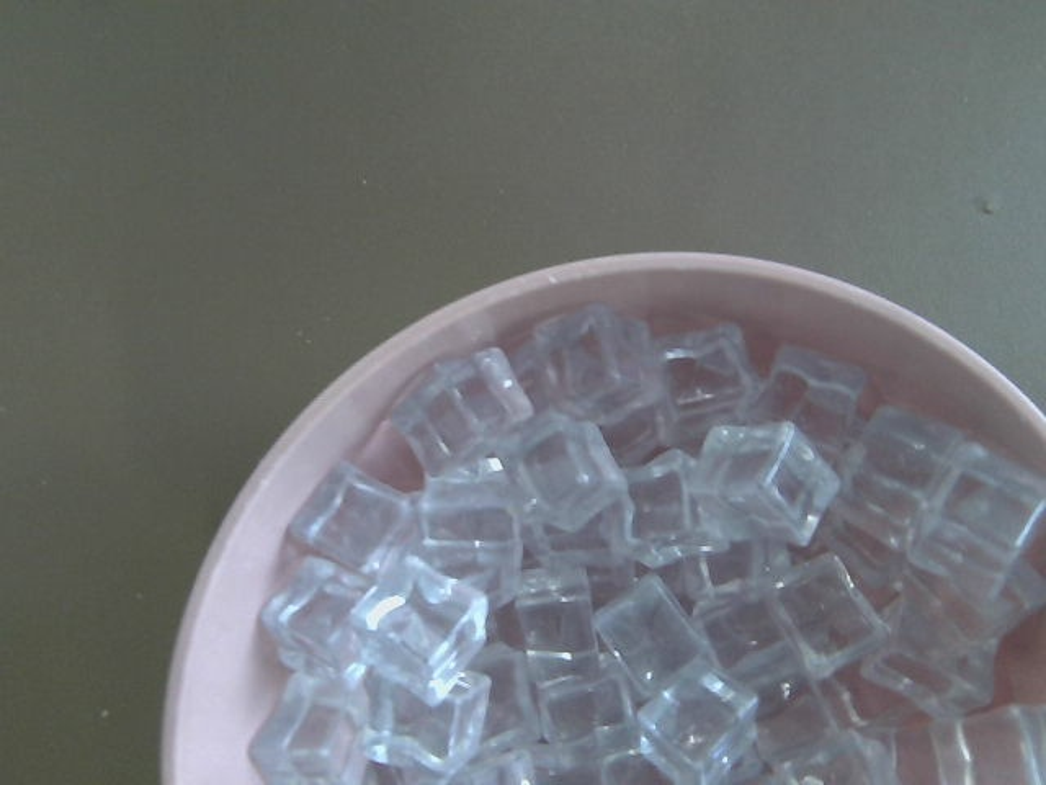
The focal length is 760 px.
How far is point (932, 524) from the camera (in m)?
0.172
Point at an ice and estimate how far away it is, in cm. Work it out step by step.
Location: (419, 622)
Opposite edges: (363, 597), (473, 656)
Span in the image = √((473 - 363)² + (656 - 597)²) = 125 px
Real span ≈ 3.1 cm
Distance = focal length · real span / span in the image = 760 · 3.1 / 125 = 18.8 cm
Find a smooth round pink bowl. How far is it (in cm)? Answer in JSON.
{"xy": [226, 677], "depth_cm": 16.8}
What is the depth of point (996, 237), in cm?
24.8
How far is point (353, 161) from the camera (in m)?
0.248
